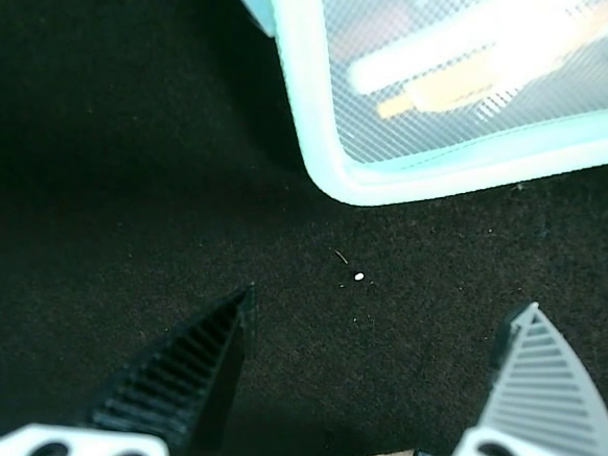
Prompt: Taking depth into account, what's the distance between the surface at 235,116 and the surface at 401,339?
A. 11 cm
B. 5 cm
C. 2 cm
Response: A.

Prompt: I want to know how far the surface at 235,116 is from the camera.
A. 16 cm
B. 29 cm
Response: A.

Prompt: Estimate the camera's range to the surface at 386,194.
A. 3 cm
B. 16 cm
C. 7 cm
D. 2 cm
Response: B.

